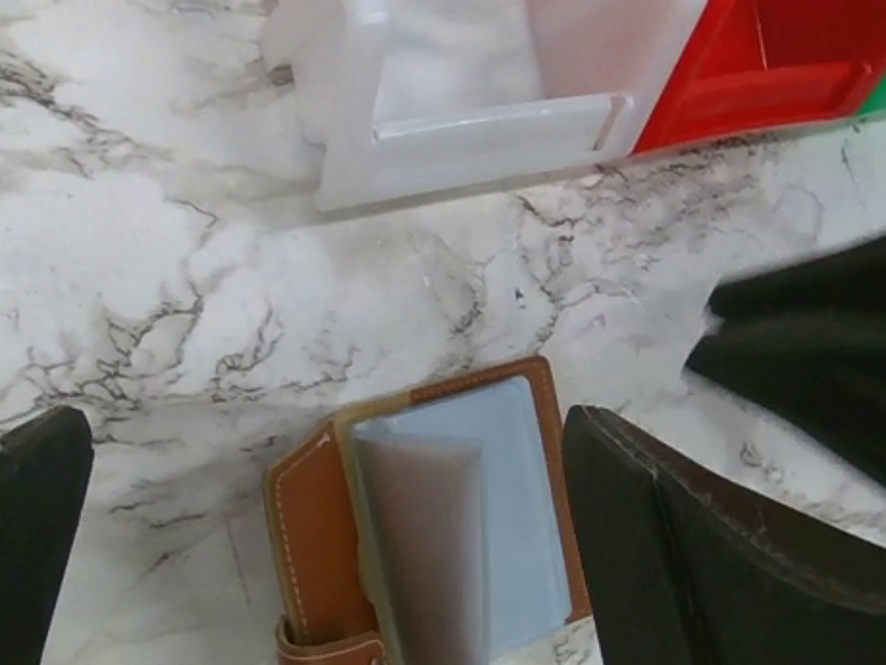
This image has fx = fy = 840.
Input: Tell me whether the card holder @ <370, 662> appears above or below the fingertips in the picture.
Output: The card holder @ <370, 662> appears below the fingertips in the picture.
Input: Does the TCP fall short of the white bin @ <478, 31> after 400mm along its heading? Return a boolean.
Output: False
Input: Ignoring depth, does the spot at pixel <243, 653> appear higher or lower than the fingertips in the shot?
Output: In the shot, the spot at pixel <243, 653> appears lower than the fingertips.
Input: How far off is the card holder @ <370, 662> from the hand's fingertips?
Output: 0.101m away.
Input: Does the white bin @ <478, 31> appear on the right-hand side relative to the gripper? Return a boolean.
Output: True
